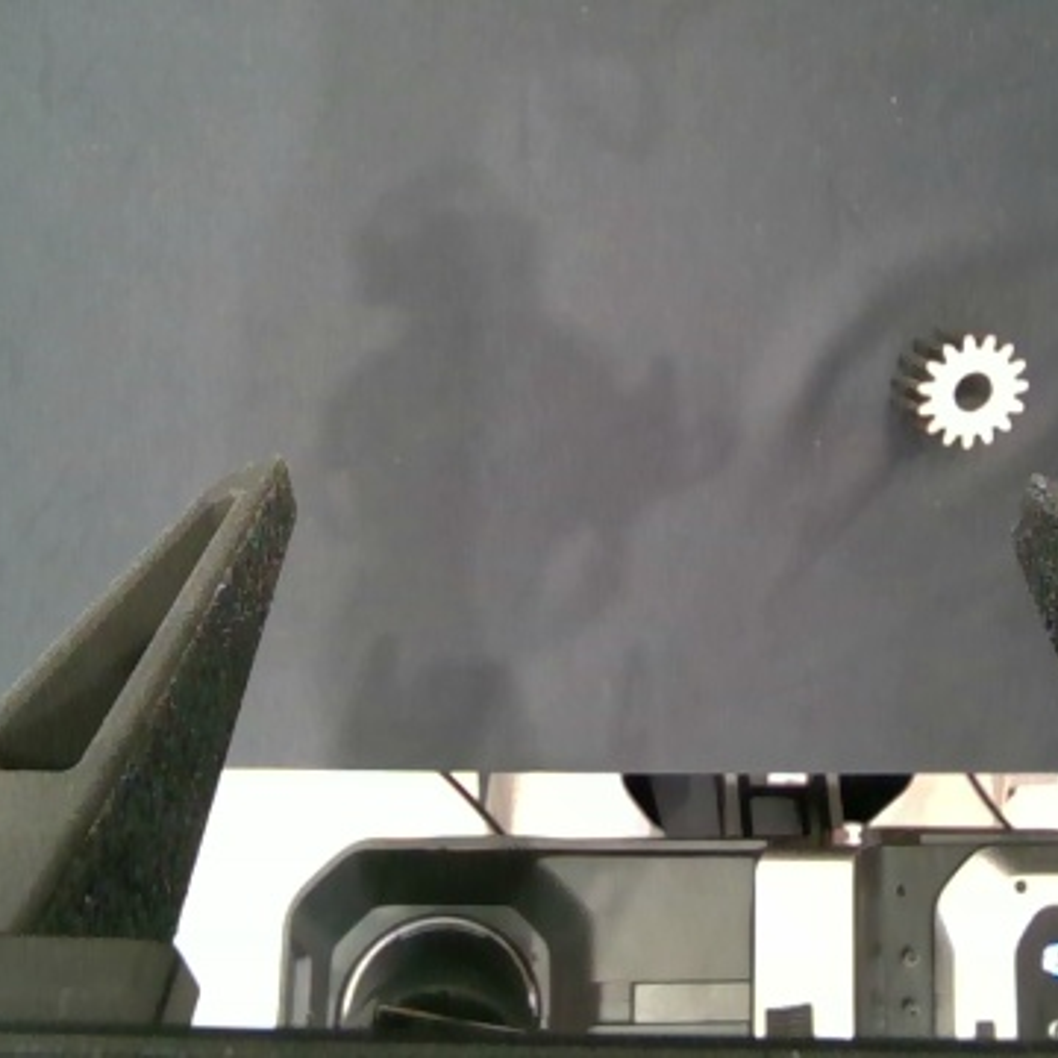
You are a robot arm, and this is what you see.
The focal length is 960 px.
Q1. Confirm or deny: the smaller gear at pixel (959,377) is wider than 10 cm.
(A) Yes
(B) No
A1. (B)

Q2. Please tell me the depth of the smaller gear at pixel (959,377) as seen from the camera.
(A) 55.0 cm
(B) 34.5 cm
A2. (B)

